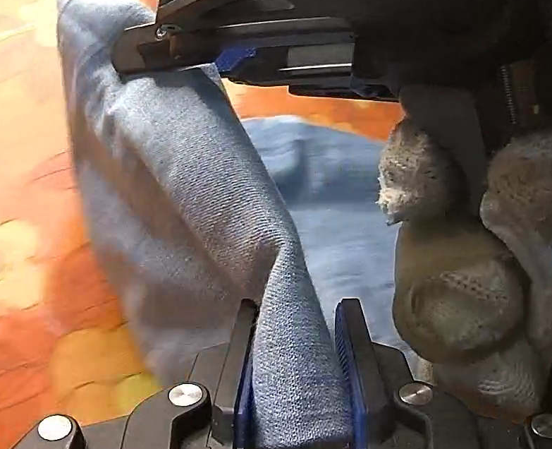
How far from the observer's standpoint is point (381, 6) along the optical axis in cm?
7.7

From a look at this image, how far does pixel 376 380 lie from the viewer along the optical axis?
0.281 ft

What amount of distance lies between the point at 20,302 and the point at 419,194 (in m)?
0.201

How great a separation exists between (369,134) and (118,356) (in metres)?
0.364

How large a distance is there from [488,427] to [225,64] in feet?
0.441

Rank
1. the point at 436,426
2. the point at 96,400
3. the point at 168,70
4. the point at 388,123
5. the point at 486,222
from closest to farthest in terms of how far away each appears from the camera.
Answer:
1. the point at 436,426
2. the point at 486,222
3. the point at 168,70
4. the point at 96,400
5. the point at 388,123

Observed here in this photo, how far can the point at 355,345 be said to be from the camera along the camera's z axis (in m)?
0.098

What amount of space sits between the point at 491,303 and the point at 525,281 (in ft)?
0.034

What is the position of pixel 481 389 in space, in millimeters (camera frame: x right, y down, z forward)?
(51, 43, 96)

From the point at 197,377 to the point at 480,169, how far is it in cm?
8.2

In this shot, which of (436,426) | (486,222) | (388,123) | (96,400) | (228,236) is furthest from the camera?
(388,123)

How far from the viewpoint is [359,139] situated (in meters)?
0.371

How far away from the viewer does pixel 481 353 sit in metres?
0.097

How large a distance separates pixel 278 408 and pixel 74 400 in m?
0.140

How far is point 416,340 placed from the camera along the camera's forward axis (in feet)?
0.343

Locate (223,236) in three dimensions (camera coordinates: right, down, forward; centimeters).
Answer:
(-1.5, 0.4, 12.3)

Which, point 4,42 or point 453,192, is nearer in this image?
point 453,192

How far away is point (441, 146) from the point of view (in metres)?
0.101

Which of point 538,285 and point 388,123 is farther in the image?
point 388,123

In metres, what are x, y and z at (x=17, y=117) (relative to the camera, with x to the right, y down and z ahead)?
(-0.191, -0.075, 0.273)

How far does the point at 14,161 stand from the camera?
0.249 metres

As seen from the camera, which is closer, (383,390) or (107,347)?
(383,390)

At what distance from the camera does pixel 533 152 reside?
0.083m
